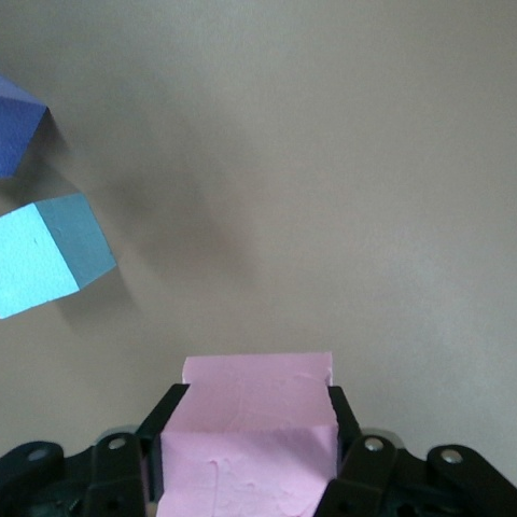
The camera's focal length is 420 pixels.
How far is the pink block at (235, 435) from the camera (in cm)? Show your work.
Real size ~ 5.4 cm
Opposite edges: (162, 435), (337, 435)
Size in the image = 337 - 162 = 175 px
Depth = focal length * real size / size in the image = 420 * 5.4 / 175 = 13.0 cm
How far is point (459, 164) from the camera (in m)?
0.296
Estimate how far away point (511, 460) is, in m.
0.358
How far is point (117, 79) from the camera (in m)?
0.287
